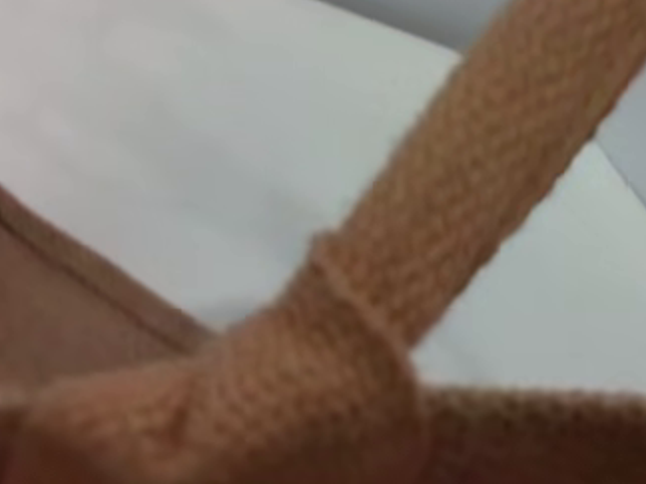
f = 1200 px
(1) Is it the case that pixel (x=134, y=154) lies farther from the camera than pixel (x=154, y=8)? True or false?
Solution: False.
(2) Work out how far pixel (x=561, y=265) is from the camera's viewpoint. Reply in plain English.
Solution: Pixel (x=561, y=265) lies at roughly 553 millimetres from the camera.
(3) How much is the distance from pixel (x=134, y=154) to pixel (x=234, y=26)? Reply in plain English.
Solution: The vector from pixel (x=134, y=154) to pixel (x=234, y=26) has a length of 175 millimetres.
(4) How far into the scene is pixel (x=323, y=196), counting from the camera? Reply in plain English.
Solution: The camera is separated from pixel (x=323, y=196) by 497 millimetres.
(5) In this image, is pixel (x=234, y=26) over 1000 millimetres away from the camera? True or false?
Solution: False.
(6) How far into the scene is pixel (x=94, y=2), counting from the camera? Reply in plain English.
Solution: The camera's distance to pixel (x=94, y=2) comes out to 560 millimetres.
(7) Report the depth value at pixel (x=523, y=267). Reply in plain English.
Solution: Pixel (x=523, y=267) sits 532 millimetres from the camera.
